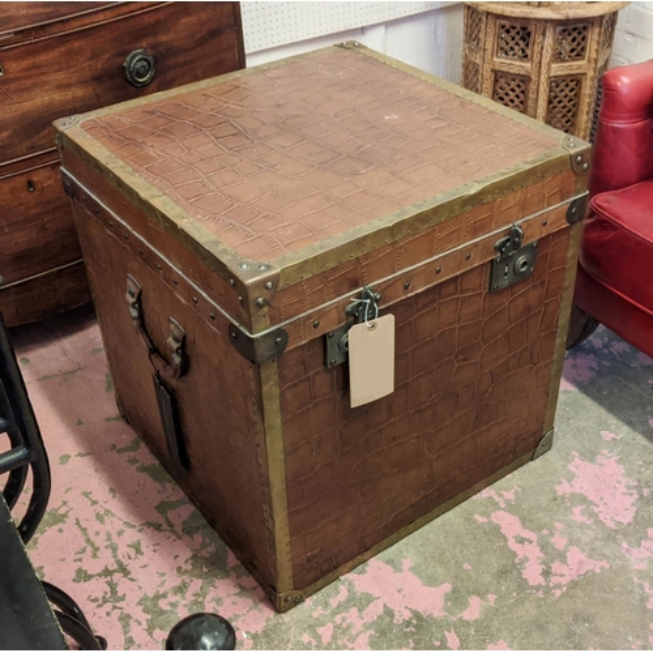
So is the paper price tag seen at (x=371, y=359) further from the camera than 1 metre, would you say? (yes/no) Yes
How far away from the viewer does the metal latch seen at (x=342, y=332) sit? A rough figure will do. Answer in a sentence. It's roughly 1.6 metres from the lens.
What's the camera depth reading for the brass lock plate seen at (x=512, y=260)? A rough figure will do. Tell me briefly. Somewhere near 1.8 metres.
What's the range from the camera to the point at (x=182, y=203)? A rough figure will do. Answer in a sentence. It's roughly 1.7 metres from the lens.
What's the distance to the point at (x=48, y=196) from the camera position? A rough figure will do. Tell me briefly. Looks like 2.1 metres.
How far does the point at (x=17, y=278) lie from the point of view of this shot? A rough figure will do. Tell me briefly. Roughly 2.2 metres.
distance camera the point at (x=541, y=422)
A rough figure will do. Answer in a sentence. The camera is 2.0 metres from the point at (x=541, y=422).
